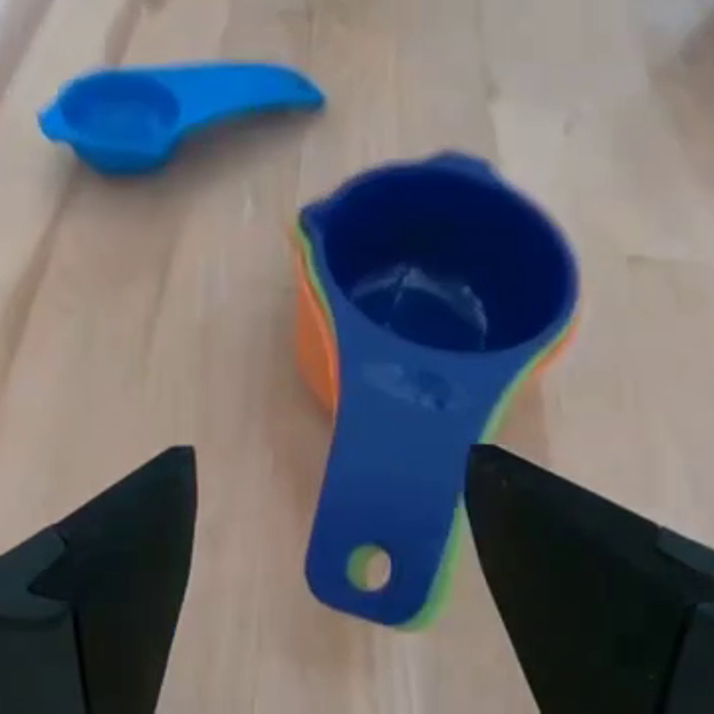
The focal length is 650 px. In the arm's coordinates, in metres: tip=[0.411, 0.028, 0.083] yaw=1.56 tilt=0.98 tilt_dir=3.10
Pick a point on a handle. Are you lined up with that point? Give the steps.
Handle: pixel (375, 494)
Going straight down, the gripper lands at: (307, 546)
Offset right in the image: about 0.016 m
Offset up in the image: about 0.011 m
Image right, in the arm's axes = (cos(yaw), sin(yaw)) = (cos(1.56), sin(1.56)) = (0.011, 1.000)
Image up, in the arm's axes = (-sin(yaw), cos(yaw)) = (-1.000, 0.011)
Move = offset right * image right + offset up * image up = 0.016 * (0.011, 1.000) + 0.011 * (-1.000, 0.011) = (-0.011, 0.016) m
Goal = tip + move = (0.411, 0.028) + (-0.011, 0.016) = (0.400, 0.044) m
Distance to move = sqrt((-0.011)^2 + 0.016^2) = 0.019 m
Lined up (within 0.02 m)? 0.019 < 0.02, so yes
